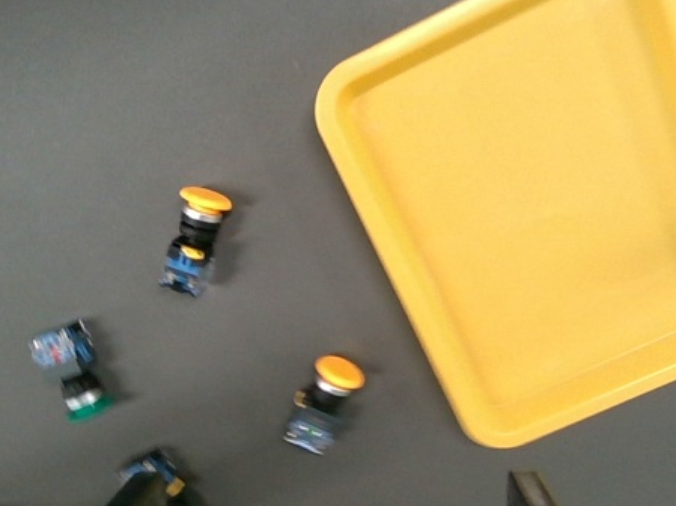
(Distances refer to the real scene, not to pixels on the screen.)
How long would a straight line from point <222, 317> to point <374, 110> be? 8.2 inches.
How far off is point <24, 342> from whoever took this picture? 19.9 inches.
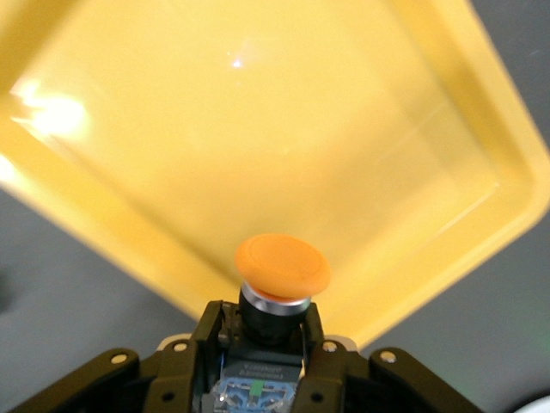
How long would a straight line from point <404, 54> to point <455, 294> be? 8.6 inches.
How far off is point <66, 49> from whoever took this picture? 7.7 inches.
